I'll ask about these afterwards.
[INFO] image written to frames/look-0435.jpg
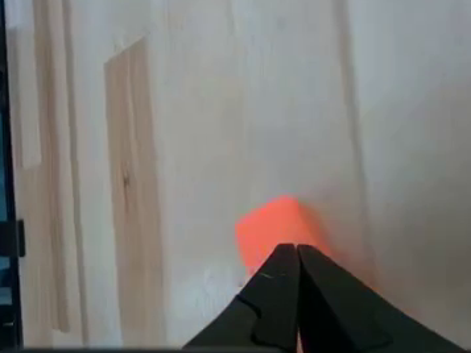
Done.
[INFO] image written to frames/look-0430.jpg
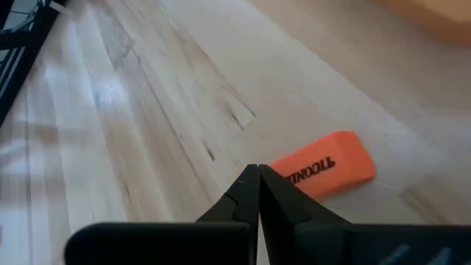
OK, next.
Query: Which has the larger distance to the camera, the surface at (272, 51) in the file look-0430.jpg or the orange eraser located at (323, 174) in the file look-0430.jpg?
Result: The surface at (272, 51) in the file look-0430.jpg.
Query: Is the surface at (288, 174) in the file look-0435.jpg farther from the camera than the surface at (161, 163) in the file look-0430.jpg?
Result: Nope.
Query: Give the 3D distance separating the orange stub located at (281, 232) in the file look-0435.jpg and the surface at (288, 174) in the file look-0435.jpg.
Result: Roughly 1.7cm.
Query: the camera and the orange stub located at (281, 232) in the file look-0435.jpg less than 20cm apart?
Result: Yep.
